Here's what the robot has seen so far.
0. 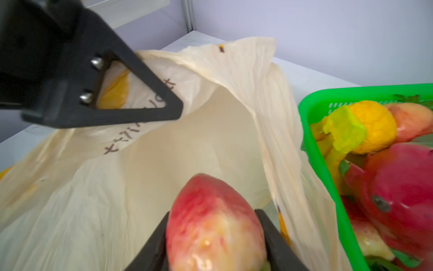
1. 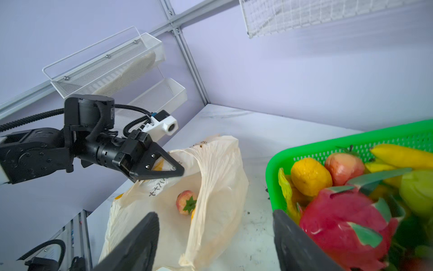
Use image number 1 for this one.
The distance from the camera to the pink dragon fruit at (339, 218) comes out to 199 mm.
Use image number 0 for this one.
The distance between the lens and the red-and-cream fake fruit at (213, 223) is 58 mm.
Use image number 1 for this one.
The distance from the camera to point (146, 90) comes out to 642 mm.
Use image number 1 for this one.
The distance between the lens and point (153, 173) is 265 mm.
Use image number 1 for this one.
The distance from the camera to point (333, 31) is 344 mm.
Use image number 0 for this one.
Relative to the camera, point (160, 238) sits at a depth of 61 mm.
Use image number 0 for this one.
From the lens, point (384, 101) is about 233 mm away.
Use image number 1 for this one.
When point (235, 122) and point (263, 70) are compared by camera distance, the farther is point (235, 122).
